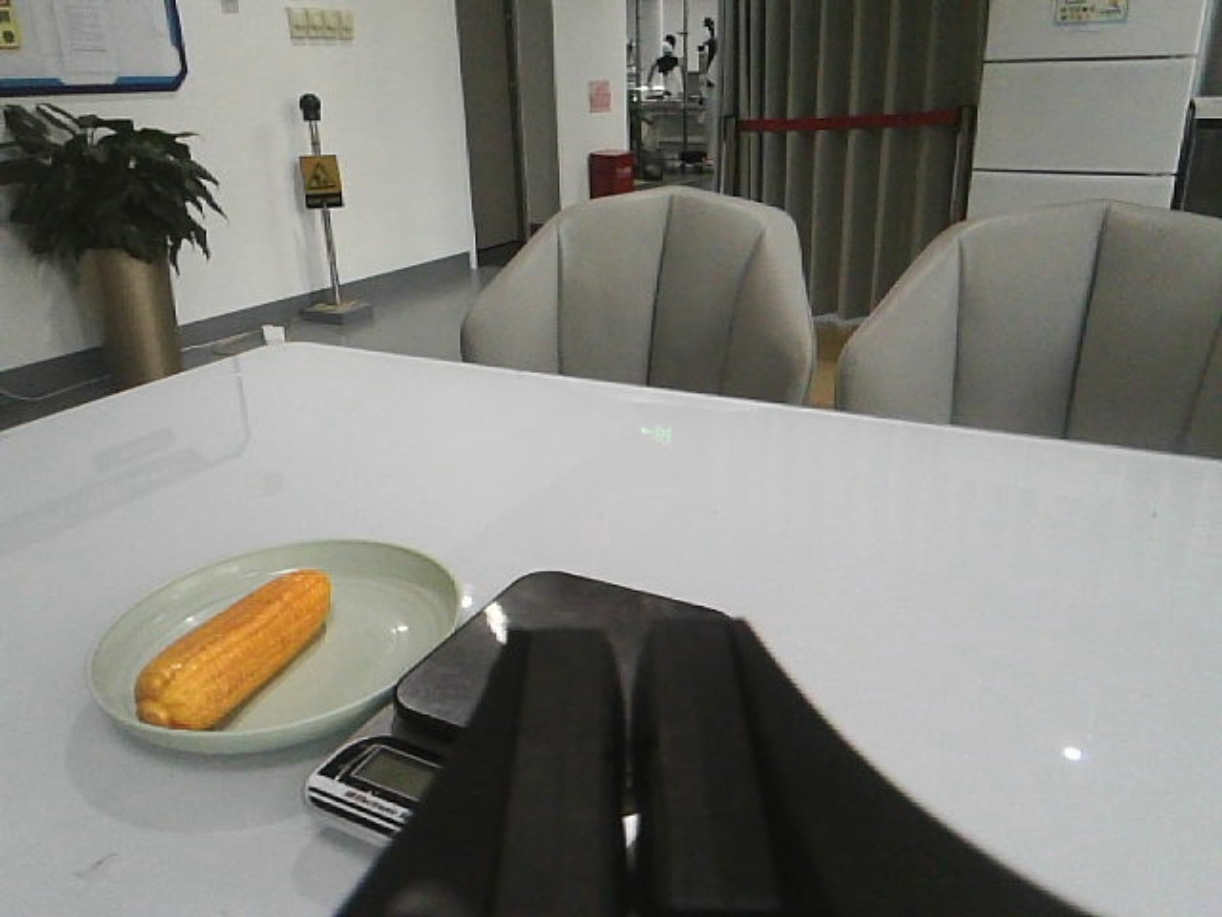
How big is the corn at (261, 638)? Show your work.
True size ≈ 12.2 cm
Endpoints: (140, 719), (329, 593)
Size in the image = sqrt((329 - 140)^2 + (719 - 593)^2) = 227 px
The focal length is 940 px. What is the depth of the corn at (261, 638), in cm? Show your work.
Depth = focal length * true size / size in the image = 940 * 12.2 / 227 = 50.5 cm
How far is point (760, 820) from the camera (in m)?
0.075
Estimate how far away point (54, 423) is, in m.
0.944
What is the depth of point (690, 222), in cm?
127.9
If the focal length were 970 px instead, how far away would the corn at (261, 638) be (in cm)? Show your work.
Depth = focal length * true size / size in the image = 970 * 12.2 / 227 = 52.1 cm
